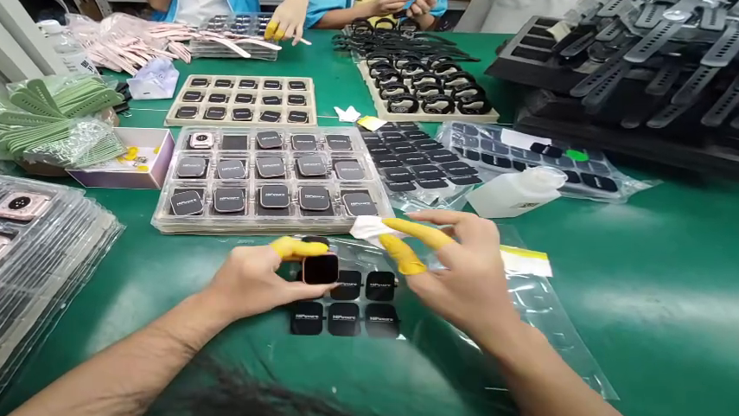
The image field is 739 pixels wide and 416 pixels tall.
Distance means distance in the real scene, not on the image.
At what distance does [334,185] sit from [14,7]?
0.603m

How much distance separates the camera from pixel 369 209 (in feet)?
1.269

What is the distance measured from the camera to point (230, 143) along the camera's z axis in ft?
1.273

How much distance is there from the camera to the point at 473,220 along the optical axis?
1.030 feet

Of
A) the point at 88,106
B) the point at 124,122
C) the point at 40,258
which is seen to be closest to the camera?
the point at 40,258

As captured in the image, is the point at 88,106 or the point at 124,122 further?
the point at 124,122

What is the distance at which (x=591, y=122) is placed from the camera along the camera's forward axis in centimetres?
62.1

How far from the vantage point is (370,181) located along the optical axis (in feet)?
1.357

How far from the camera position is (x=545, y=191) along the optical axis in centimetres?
45.5

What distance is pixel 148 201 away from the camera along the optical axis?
32.1 centimetres

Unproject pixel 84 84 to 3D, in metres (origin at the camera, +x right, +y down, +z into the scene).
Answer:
(-0.421, -0.251, 0.273)

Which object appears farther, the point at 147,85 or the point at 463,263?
the point at 147,85

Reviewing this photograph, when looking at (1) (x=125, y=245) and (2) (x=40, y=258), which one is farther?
(1) (x=125, y=245)

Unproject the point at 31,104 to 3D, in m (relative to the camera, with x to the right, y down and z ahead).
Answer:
(-0.399, -0.163, 0.194)

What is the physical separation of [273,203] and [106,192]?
268 millimetres

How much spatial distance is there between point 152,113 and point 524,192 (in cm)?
63.4

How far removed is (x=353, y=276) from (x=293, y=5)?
77.9 cm

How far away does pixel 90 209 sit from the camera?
0.719 ft

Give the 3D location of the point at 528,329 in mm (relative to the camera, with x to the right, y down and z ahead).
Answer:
(117, 130, 319)

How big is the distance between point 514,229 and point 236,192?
0.399 metres

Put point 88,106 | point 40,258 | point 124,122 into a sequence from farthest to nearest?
point 124,122, point 88,106, point 40,258

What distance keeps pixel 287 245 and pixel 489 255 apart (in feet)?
0.565

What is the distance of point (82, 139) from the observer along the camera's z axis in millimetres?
241
